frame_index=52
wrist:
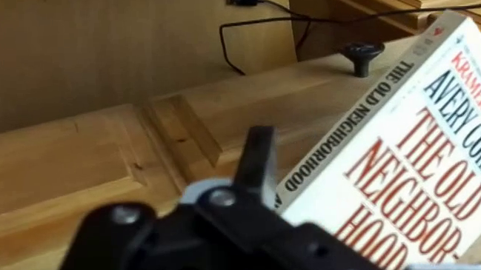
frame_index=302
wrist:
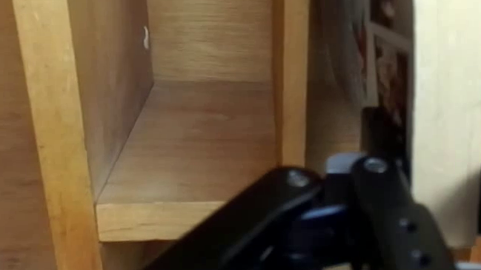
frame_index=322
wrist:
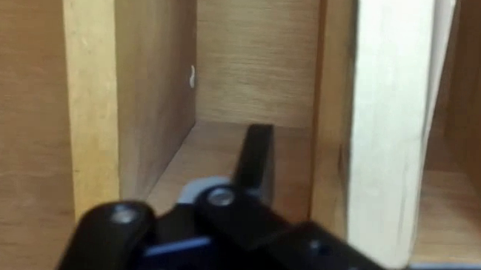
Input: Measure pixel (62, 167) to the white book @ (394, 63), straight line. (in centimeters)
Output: Best guess: 26.8 cm.
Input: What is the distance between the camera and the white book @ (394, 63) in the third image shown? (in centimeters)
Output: Maybe 15.1 cm.
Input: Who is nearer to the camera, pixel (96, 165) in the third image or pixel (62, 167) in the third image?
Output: That would be pixel (96, 165) in the third image.
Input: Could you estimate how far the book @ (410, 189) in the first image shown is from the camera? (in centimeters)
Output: About 23.9 cm from the camera.
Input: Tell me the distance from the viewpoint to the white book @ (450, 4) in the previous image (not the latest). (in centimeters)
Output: Roughly 11.4 cm from the viewpoint.
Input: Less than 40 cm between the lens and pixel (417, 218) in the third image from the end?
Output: Yep.
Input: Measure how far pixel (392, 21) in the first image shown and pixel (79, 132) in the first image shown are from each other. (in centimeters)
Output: Looks like 31.5 cm.
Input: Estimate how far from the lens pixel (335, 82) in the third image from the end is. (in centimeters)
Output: Approximately 33.7 cm.
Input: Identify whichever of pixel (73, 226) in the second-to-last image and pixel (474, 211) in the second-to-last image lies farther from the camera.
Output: My answer is pixel (73, 226) in the second-to-last image.
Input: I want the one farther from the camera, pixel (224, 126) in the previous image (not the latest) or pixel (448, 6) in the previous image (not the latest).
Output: Pixel (224, 126) in the previous image (not the latest) is the more distant one.
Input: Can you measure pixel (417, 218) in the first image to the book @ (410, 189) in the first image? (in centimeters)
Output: Somewhere around 1.8 cm.
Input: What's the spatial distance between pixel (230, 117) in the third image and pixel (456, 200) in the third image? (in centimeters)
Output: 14.8 cm or so.
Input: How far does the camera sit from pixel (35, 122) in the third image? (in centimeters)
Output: I'd say 35.5 cm.
